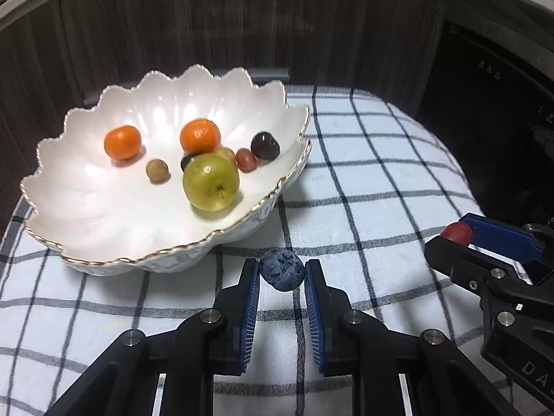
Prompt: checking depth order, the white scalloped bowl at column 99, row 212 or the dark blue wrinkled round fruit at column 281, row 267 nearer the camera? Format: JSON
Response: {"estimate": "dark blue wrinkled round fruit"}

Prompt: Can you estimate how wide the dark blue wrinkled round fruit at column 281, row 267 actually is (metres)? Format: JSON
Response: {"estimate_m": 0.022}

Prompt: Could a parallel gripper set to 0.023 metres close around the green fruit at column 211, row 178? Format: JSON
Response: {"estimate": false}

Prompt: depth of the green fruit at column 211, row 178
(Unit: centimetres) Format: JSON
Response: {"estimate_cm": 19.9}

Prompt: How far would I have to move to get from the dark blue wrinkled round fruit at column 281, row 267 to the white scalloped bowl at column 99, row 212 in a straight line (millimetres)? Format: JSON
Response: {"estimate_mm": 201}

